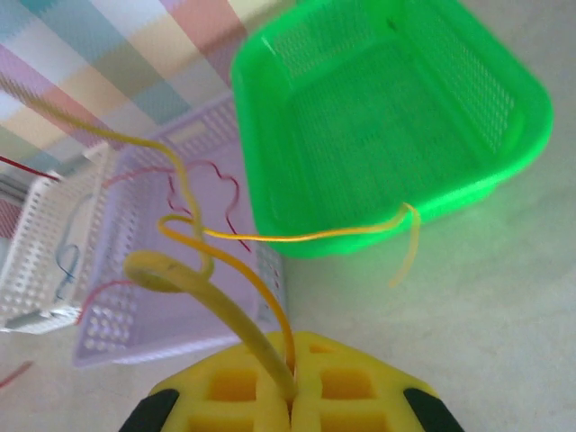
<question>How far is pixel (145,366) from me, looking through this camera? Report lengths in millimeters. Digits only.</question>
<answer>457</answer>
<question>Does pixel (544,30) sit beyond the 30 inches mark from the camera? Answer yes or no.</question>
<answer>No.</answer>
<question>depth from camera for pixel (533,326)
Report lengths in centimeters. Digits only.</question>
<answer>28.7</answer>
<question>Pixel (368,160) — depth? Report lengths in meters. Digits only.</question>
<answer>0.431</answer>
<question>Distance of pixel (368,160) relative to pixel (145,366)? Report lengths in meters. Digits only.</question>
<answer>0.388</answer>
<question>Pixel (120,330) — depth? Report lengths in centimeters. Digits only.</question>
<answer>46.7</answer>
